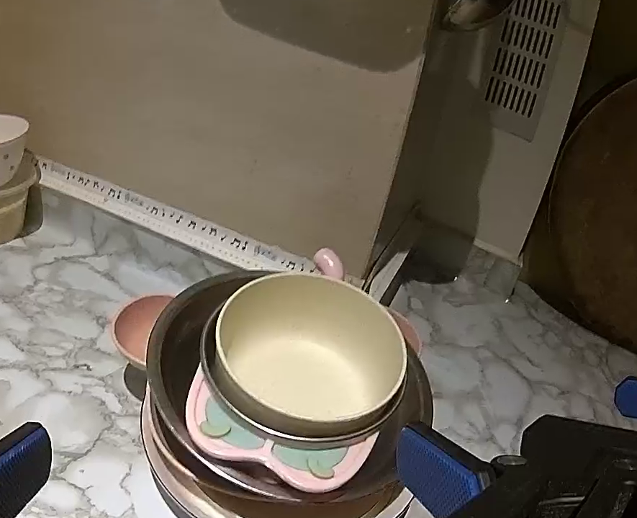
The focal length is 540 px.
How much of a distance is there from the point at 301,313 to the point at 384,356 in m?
0.063

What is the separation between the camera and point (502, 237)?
2.137 feet

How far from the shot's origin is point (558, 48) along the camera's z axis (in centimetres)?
53.8

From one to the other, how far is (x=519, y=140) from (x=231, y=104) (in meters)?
0.347

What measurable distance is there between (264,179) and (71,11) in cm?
26.8

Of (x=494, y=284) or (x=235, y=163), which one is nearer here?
(x=235, y=163)

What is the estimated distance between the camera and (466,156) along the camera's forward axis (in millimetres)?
631

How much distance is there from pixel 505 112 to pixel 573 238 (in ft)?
0.564

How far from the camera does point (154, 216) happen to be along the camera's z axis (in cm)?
52.0

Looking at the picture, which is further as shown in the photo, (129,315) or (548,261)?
(548,261)

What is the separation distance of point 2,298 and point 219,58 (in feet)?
0.976

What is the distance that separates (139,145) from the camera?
50.0 centimetres

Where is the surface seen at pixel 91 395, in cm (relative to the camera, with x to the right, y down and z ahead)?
(-17.0, 10.4, 37.2)

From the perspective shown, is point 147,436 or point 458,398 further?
point 458,398

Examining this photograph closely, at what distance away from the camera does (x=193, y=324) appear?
1.139 ft

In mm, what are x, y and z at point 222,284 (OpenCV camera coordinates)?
(-67, 18, 376)

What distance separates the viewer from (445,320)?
59.3cm

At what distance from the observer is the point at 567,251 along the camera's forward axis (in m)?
0.624

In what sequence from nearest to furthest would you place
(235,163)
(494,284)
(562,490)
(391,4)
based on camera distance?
(562,490) → (391,4) → (235,163) → (494,284)

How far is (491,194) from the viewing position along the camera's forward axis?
0.636 meters

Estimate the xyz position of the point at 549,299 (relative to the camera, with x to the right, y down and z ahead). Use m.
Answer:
(0.323, 0.050, 0.698)

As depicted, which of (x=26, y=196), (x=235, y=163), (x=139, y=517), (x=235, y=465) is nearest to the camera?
(x=235, y=465)

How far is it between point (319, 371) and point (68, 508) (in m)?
0.186
